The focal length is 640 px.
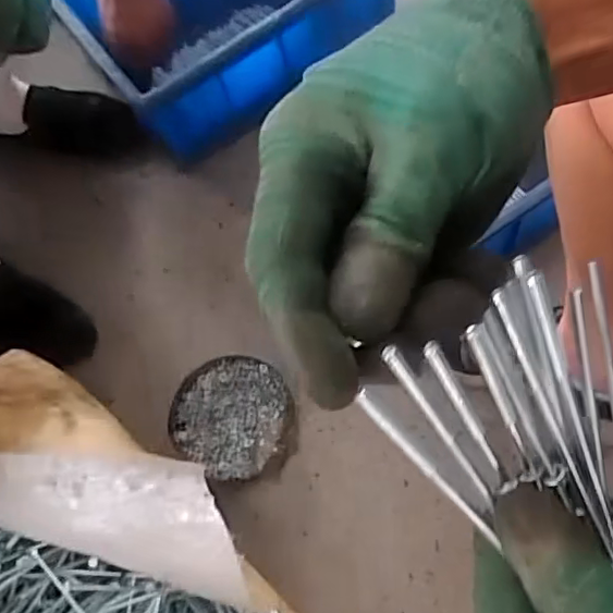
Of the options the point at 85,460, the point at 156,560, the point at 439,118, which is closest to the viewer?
the point at 439,118

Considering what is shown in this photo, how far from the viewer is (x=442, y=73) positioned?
19.1 centimetres

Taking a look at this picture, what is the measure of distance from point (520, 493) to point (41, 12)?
445mm

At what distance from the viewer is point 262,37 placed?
0.837 m

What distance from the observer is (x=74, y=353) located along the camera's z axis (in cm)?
85.6

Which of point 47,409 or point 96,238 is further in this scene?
point 96,238

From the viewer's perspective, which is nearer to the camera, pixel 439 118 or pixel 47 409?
pixel 439 118

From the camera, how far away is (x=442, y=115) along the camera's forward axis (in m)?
0.185

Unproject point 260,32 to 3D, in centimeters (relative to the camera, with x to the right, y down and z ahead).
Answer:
(-5.1, -34.1, 82.9)

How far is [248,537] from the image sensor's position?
69.6 centimetres

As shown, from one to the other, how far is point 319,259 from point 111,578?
0.517m

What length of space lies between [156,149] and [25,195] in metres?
0.184

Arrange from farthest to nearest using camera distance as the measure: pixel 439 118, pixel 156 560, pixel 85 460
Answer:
pixel 85 460
pixel 156 560
pixel 439 118

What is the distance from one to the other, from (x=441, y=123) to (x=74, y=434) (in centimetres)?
60.5

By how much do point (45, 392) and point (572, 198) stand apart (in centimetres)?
57.9

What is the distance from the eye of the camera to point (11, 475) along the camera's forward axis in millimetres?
627

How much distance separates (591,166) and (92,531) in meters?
0.516

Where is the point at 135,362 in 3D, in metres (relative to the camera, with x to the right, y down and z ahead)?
(-0.211, 0.073, 0.848)

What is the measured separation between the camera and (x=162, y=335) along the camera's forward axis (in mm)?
845

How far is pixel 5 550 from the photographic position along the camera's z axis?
1.977 feet

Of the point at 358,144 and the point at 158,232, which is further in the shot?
the point at 158,232

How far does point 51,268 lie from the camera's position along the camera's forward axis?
0.873m

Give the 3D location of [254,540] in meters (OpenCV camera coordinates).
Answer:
(-0.053, 0.255, 0.695)
